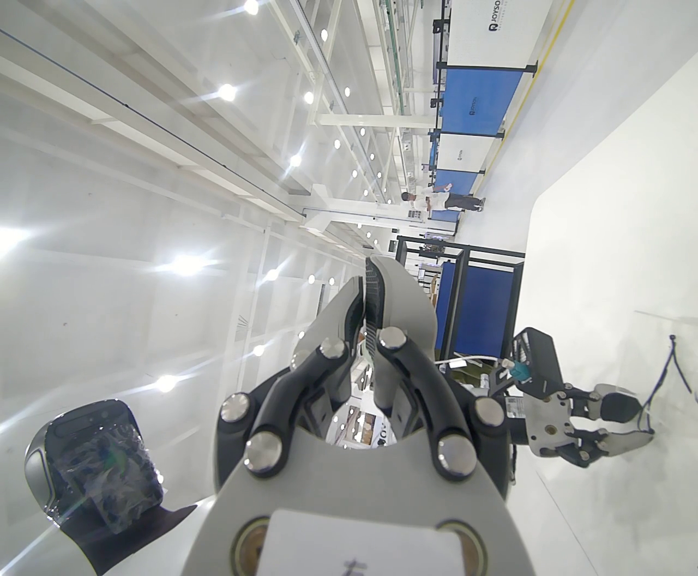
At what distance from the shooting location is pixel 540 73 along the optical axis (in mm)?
2859

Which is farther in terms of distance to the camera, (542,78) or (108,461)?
(542,78)

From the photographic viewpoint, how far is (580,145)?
1867mm

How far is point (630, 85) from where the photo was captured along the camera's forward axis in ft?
4.353

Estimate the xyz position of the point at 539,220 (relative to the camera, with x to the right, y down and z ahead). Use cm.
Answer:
(46.6, -14.6, 64.7)

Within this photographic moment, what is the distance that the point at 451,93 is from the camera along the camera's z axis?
3.668m

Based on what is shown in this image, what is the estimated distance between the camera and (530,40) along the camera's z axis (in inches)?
103.56

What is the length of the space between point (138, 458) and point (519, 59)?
4497 millimetres

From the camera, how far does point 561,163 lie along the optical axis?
2165 millimetres

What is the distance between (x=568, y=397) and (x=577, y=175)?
43.3cm

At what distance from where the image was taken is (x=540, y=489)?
41.6cm

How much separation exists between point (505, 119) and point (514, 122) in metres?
0.325

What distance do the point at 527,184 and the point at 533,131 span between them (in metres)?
0.610

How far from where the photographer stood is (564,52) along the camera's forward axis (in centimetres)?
221.0

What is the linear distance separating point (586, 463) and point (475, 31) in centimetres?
388.2

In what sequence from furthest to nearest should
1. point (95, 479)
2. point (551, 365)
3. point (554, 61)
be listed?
point (554, 61) → point (95, 479) → point (551, 365)

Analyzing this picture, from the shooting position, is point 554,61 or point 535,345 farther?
point 554,61

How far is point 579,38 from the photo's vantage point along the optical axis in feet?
6.341

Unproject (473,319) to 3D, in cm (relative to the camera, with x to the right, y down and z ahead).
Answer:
(82.2, 28.7, 179.6)

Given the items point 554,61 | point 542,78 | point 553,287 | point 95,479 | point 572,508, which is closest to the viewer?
point 572,508

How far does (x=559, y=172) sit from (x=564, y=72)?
100.3cm

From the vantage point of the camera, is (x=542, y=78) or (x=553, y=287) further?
(x=542, y=78)

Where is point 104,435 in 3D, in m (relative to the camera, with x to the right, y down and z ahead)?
(-0.463, 0.289, 0.430)
